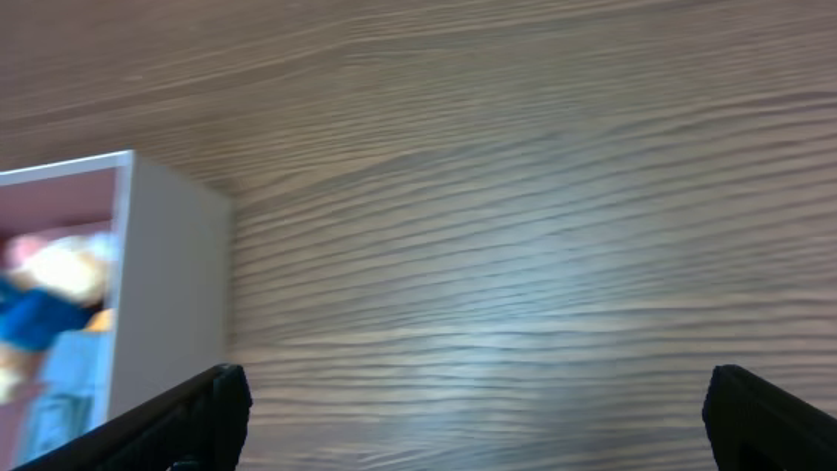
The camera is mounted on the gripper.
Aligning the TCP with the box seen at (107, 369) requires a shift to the left.
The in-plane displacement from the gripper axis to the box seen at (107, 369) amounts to 0.179 metres left and 0.095 metres down.
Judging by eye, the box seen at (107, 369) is 0.235 metres from the camera.
